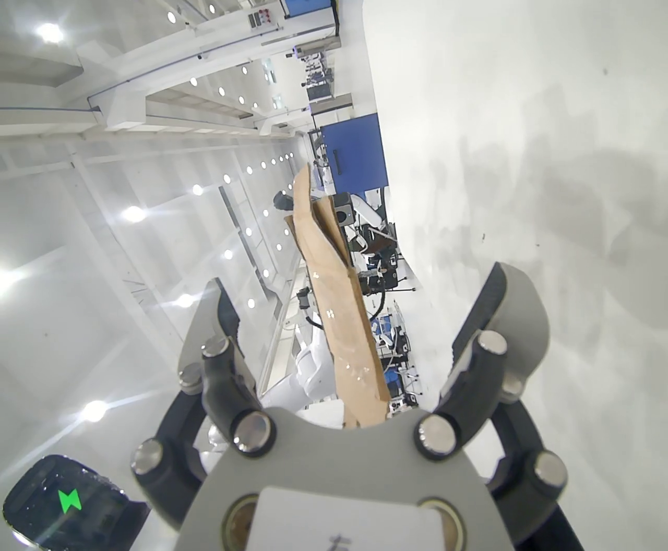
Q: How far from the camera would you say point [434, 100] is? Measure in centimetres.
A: 30.6
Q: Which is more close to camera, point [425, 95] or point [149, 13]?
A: point [425, 95]
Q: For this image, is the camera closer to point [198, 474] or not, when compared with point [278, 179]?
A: yes
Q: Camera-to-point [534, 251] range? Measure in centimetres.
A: 19.6
